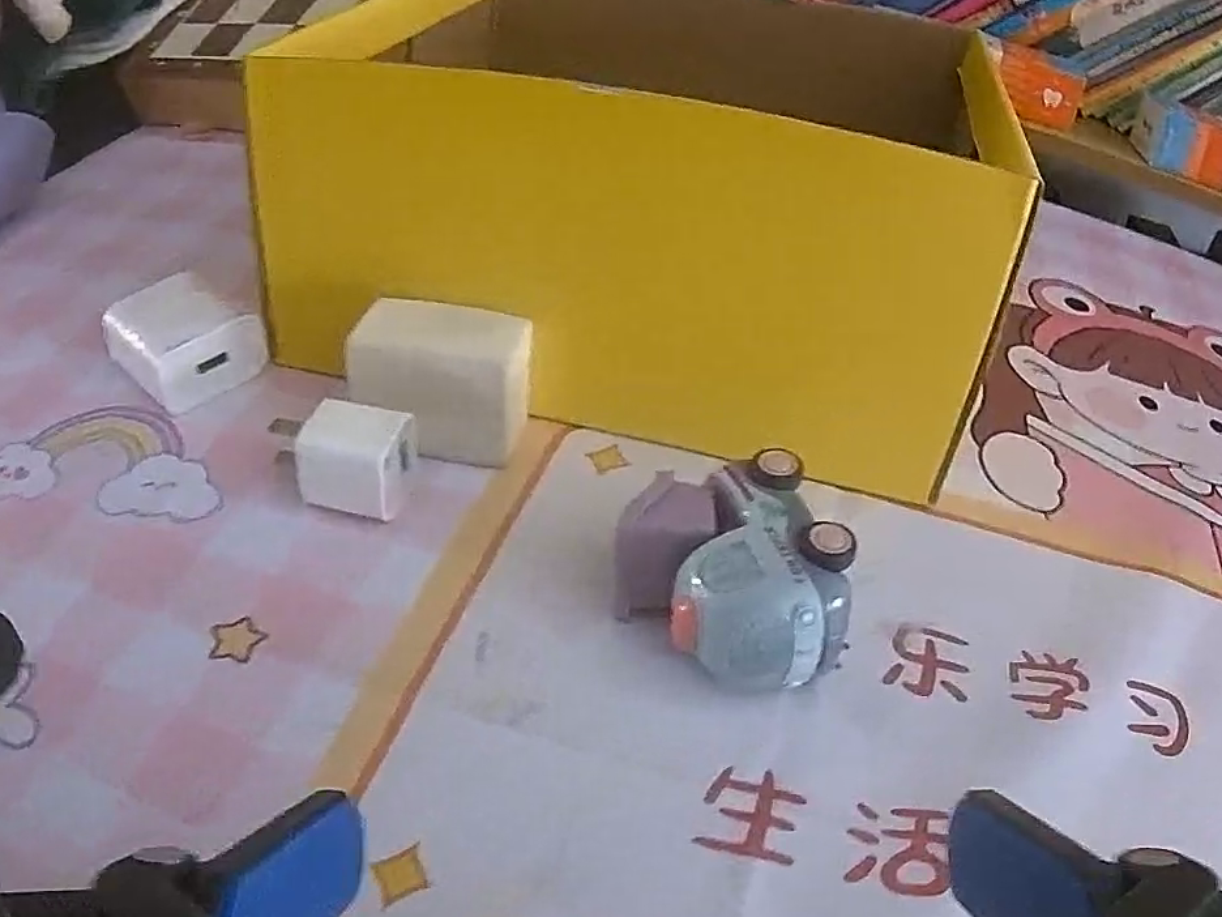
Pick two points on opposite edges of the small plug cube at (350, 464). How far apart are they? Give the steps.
Physical span ≈ 3.2 cm
Opposite edges: (340, 512), (364, 405)
Span in pixels = √((364 − 340)² + (512 − 405)²) = 110 px
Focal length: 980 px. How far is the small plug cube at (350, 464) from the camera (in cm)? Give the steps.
Distance = focal length × physical span ÷ span in pixels = 980 × 3.2 ÷ 110 = 28.5 cm
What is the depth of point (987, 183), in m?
0.23
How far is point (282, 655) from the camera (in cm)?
24.5
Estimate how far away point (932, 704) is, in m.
0.26
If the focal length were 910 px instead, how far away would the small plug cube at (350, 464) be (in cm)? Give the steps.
Distance = focal length × physical span ÷ span in pixels = 910 × 3.2 ÷ 110 = 26.5 cm
